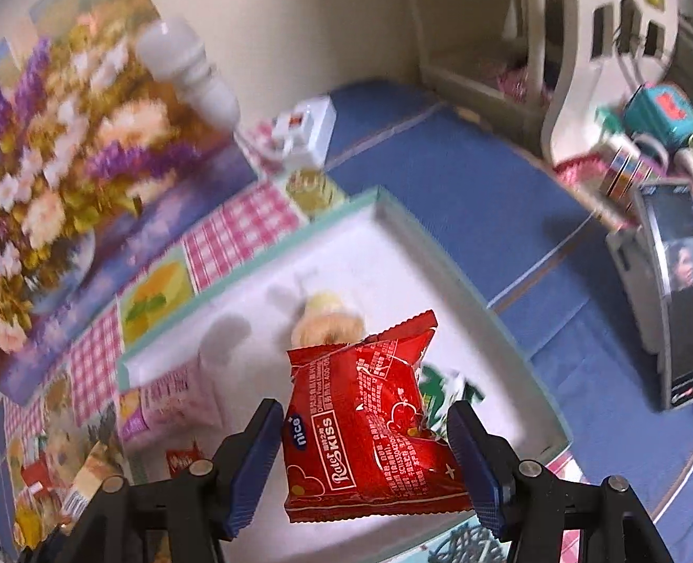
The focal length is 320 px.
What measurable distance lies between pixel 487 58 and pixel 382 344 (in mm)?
555

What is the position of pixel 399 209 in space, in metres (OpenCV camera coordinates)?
(0.039, -0.054, 0.234)

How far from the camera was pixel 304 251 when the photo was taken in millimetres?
266

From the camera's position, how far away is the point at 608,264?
0.20 meters

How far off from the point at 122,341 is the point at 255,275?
19.2cm

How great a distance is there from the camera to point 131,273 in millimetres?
336

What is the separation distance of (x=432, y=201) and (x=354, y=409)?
22.0 cm

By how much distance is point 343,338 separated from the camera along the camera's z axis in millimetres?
202

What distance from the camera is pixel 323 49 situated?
1.237 ft

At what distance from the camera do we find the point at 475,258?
0.759ft

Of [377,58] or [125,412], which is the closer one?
[125,412]

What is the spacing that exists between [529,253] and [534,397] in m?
0.12

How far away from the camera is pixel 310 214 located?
29.9cm

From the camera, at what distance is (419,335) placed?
0.12 m

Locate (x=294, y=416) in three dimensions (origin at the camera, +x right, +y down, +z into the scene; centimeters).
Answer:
(-1.8, 4.5, 10.1)

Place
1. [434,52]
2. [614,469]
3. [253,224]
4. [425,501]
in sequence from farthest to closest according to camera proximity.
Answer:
[434,52] > [253,224] > [614,469] > [425,501]

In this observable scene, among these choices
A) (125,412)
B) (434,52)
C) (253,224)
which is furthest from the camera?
(434,52)

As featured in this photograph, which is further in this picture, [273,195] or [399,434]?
[273,195]

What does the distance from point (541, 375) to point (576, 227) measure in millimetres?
137

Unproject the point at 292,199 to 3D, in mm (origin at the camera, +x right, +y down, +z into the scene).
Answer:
(-55, -83, 318)

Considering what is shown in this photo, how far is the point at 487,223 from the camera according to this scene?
24.5 centimetres

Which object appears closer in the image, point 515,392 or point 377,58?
point 515,392

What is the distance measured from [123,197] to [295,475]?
1.133ft
